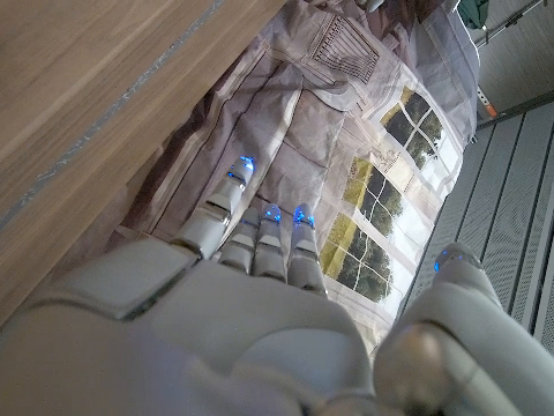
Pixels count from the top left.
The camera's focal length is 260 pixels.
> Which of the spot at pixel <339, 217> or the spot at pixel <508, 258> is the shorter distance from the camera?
spot at pixel <339, 217>
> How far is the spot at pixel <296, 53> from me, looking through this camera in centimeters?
76.7
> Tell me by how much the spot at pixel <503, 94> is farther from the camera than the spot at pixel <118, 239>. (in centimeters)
138.3
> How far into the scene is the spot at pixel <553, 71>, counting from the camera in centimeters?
164.0
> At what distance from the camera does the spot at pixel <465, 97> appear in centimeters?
98.3
